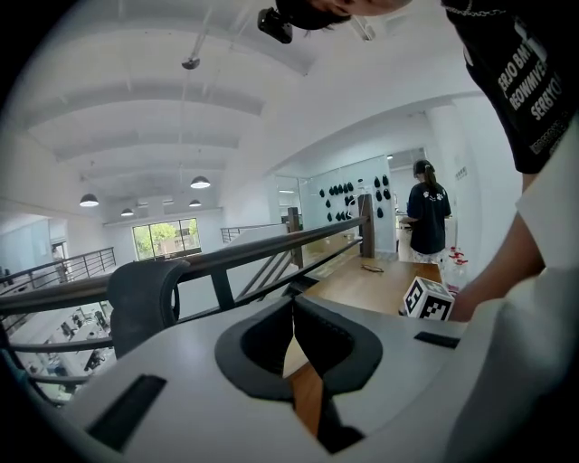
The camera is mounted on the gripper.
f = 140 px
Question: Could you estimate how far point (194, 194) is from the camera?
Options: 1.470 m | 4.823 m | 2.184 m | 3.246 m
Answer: 4.823 m

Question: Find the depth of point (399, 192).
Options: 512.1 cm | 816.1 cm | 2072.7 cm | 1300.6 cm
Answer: 512.1 cm

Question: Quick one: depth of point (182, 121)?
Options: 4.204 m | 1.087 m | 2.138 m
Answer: 2.138 m

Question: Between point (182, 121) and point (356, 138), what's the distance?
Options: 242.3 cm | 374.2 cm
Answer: 374.2 cm

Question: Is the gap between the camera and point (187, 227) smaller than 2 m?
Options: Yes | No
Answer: No

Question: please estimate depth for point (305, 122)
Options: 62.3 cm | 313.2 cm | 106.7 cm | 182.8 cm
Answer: 182.8 cm

